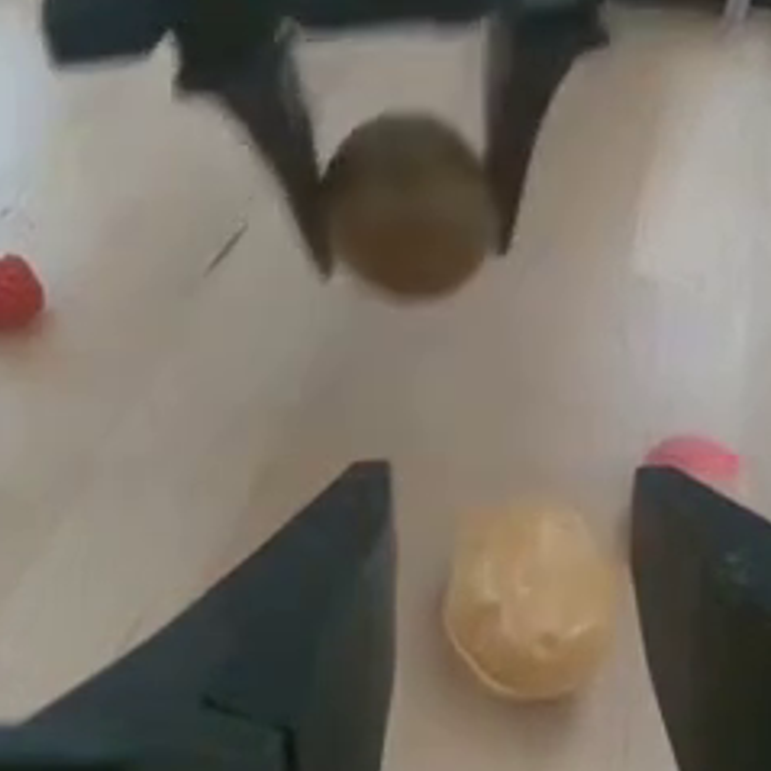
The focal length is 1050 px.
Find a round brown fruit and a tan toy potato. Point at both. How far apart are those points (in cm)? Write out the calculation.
Round brown fruit: at (408, 185), depth ≈ 29.9 cm
Tan toy potato: at (527, 611), depth ≈ 25.3 cm
Offset across the image ≈ 11.4 cm
Depth offset = 29.9 − 25.3 = 4.6 cm
Total distance = √(offset across the image² + depth offset²) = √(11.4² + 4.6²) = 12.3 cm
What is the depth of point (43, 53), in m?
0.490
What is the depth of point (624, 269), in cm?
39.9
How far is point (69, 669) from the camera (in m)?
0.271
